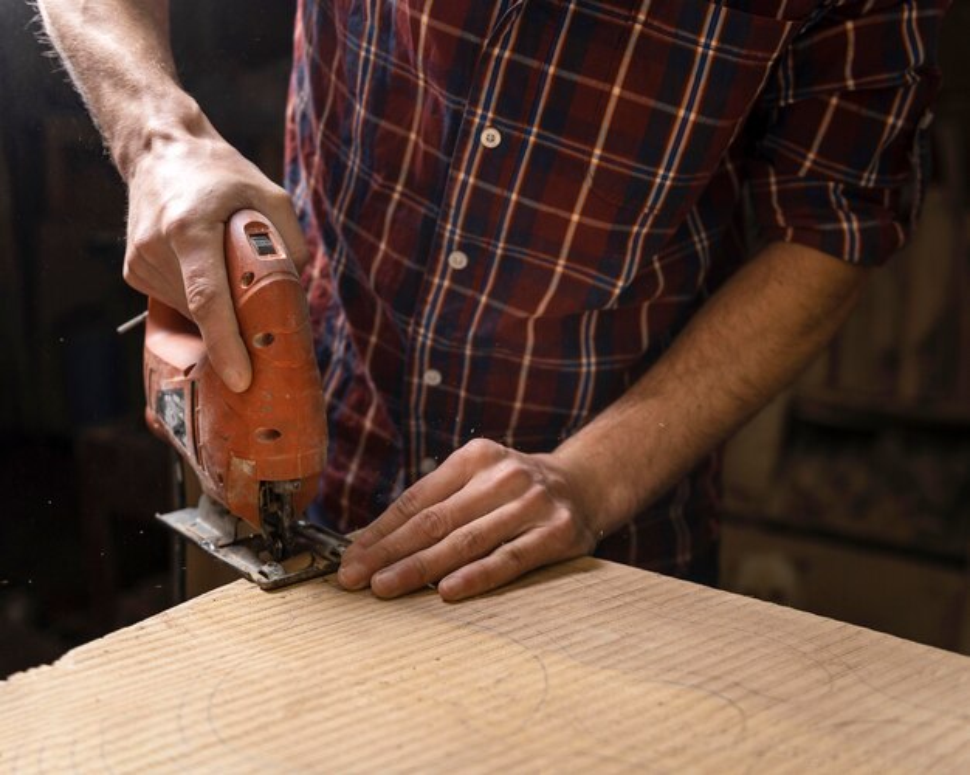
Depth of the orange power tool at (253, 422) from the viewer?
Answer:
93.9 centimeters
